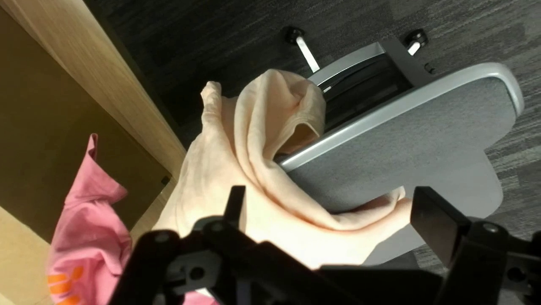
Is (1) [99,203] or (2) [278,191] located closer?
(2) [278,191]

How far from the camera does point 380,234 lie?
0.836 ft

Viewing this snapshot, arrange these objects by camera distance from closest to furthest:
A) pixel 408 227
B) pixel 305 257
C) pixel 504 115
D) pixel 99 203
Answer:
1. pixel 504 115
2. pixel 305 257
3. pixel 99 203
4. pixel 408 227

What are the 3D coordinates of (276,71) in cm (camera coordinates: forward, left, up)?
(32.2, -0.6, 8.6)

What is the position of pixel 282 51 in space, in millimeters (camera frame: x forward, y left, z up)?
(1241, -45, 410)

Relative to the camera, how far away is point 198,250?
0.362 feet

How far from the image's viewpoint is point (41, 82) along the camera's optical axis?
52.5 cm

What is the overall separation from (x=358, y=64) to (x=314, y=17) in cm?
57.1

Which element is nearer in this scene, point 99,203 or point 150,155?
point 99,203

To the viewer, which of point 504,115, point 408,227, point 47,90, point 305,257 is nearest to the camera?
point 504,115

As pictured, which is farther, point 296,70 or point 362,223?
point 296,70

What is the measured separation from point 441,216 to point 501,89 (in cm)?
9.0

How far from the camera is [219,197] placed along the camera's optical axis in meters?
0.22

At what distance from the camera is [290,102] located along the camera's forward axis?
30.8 centimetres

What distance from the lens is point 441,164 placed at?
8.27 inches

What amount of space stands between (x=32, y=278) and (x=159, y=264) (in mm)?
476

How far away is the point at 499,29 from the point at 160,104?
1.19m

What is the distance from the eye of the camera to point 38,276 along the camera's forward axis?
43.0cm

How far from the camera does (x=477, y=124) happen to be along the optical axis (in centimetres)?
18.6

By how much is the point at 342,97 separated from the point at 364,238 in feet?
1.70

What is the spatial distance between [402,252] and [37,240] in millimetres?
830

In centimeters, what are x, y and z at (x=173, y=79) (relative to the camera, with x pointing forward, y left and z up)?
(134.4, 42.2, 32.5)

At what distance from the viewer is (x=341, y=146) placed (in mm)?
192
